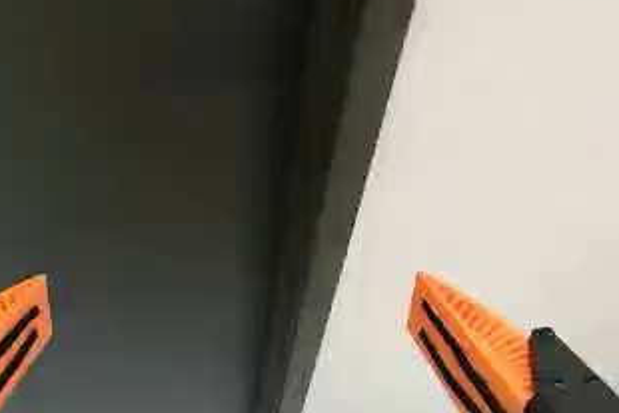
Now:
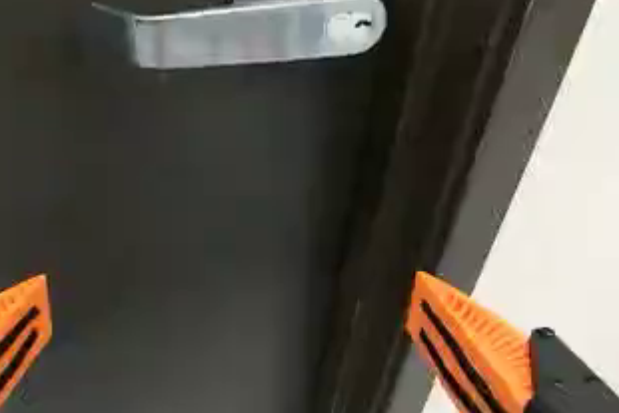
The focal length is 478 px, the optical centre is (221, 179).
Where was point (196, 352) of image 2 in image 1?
[169, 147]
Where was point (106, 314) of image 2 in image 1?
[89, 92]
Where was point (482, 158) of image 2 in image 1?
out of view
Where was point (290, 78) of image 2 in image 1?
out of view
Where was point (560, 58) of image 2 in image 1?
out of view
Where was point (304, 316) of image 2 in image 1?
[266, 128]
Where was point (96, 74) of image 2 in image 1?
out of view
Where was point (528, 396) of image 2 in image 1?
on the gripper
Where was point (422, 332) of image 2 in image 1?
on the gripper
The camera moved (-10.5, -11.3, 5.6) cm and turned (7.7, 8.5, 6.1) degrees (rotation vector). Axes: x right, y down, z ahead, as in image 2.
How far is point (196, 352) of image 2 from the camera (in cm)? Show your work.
Match in image 1: (169, 147)
Lens distortion: small
With the camera's turn undone = (169, 147) rotated by (-7.7, -8.5, -6.1) degrees = (96, 221)
Shift in y = 221 - 352 = -131 px
Pixels from centre = 221 - 179 = 42 px
Depth = (focal length * move down - pixels from centre * move ahead) / shift = (478 * (-11.3) - 42 * 5.6) / (-131) = (-5401.4 - 235.2) / (-131) = -5636.6 / (-131) = 43.0 cm
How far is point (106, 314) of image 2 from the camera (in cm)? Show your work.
Match in image 1: (89, 92)
Lens distortion: small
With the camera's turn undone = (89, 92) rotated by (-7.7, -8.5, -6.1) degrees = (6, 173)
Shift in y = 173 - 314 = -141 px
Pixels from centre = 173 - 179 = -6 px
Depth = (focal length * move down - pixels from centre * move ahead) / shift = (478 * (-11.3) - (-6) * 5.6) / (-141) = (-5401.4 - (-33.6)) / (-141) = -5367.8 / (-141) = 38.1 cm
